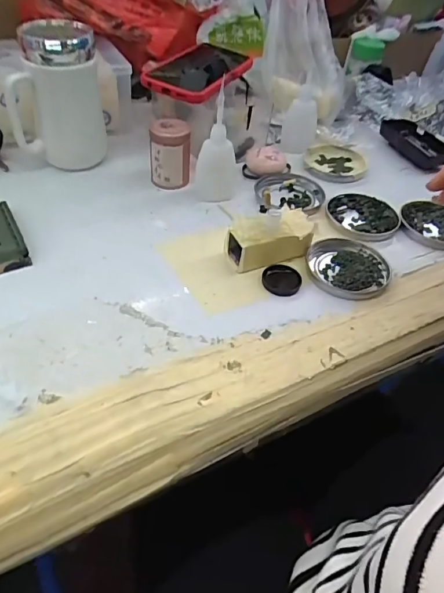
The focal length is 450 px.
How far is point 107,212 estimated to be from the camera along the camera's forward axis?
1.570ft

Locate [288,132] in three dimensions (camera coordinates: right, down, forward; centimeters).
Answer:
(9.5, -23.2, 63.9)

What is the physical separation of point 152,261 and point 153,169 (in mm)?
145

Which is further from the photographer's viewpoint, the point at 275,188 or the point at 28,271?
the point at 275,188

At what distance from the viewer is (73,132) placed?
0.504m

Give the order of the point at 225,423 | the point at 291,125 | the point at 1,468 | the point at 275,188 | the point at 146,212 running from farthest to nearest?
the point at 291,125
the point at 275,188
the point at 146,212
the point at 225,423
the point at 1,468

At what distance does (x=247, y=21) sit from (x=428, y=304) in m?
0.490

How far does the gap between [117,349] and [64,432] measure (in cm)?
7.9

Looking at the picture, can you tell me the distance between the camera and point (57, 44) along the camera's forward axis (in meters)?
0.439

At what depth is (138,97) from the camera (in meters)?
0.694

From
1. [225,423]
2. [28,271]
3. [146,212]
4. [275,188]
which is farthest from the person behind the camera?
[275,188]

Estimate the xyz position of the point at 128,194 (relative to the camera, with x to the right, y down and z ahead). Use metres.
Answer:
(-0.104, -0.114, 0.506)

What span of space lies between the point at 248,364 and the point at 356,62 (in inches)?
24.38

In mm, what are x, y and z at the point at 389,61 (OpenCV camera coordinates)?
(289, -403, 779)

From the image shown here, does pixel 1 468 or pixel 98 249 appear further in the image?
pixel 98 249

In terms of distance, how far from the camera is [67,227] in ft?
1.456

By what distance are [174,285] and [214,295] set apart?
1.48 inches

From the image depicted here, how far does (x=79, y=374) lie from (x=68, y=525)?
10.0 centimetres

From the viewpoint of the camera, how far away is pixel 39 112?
48.9 cm

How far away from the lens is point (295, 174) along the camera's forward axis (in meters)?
0.551

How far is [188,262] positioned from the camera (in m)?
0.434

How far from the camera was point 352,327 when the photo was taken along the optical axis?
384mm

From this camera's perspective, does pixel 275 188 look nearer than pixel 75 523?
No
